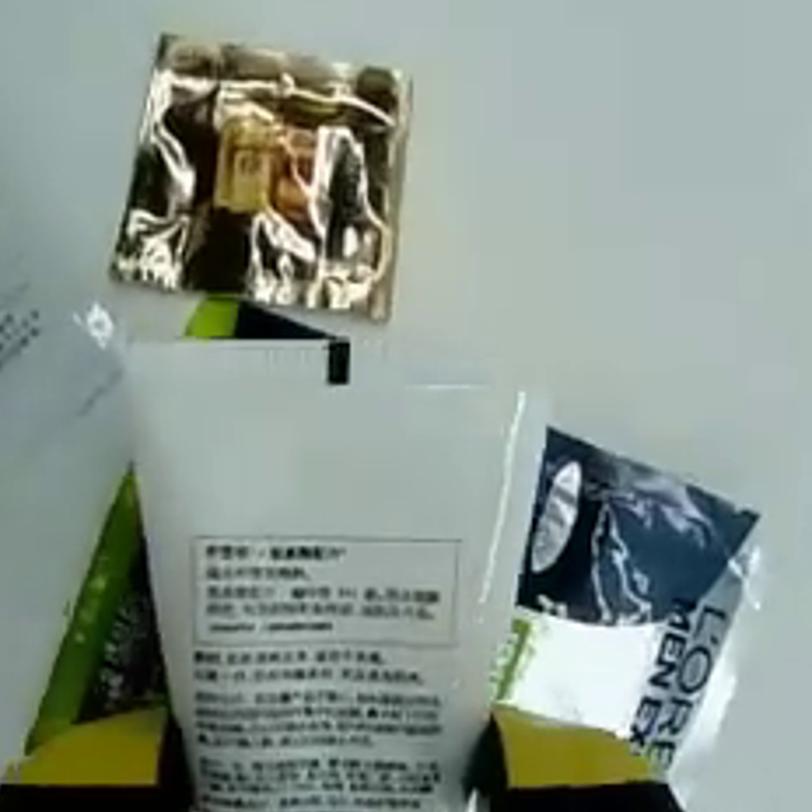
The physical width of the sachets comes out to 0.06m.
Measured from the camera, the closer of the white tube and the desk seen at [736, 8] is the white tube.
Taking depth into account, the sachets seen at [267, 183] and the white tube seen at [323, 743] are 0.12m apart.
